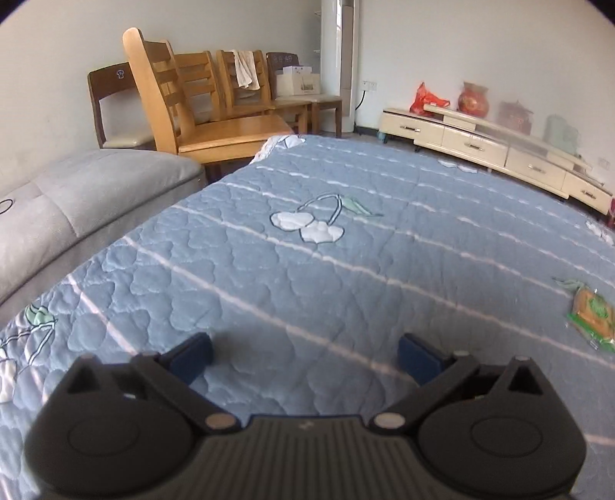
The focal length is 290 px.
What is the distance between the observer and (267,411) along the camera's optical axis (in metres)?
0.12

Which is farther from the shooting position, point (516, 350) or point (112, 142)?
point (112, 142)

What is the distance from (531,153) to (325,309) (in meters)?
2.51

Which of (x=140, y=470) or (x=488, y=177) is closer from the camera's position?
(x=140, y=470)

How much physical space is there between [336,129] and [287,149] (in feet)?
6.62

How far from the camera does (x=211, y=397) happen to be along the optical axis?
11.8 cm

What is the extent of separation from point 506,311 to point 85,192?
65.0 cm

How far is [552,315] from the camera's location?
153 mm

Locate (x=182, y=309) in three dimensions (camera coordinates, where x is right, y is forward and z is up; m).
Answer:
(-0.075, 0.161, -0.024)

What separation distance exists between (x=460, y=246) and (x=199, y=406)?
8.93 inches

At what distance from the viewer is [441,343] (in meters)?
0.14

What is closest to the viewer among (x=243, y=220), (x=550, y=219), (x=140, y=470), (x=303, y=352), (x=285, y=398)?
(x=140, y=470)

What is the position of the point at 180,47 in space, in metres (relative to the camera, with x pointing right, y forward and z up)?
(-0.812, 1.301, 1.421)

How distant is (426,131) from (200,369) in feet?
8.44

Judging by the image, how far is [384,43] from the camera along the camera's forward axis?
78.89 inches

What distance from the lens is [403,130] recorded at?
225.0cm

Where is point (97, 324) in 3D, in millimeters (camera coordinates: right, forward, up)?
(-132, 144, -35)

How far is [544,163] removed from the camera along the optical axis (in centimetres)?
159.3

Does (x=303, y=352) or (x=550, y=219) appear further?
(x=550, y=219)

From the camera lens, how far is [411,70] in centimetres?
204.3

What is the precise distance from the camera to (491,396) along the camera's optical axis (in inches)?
2.40

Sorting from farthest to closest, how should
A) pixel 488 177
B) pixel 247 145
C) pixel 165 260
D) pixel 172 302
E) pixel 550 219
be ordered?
pixel 247 145
pixel 488 177
pixel 550 219
pixel 165 260
pixel 172 302

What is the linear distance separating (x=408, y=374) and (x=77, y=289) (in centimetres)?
23.1
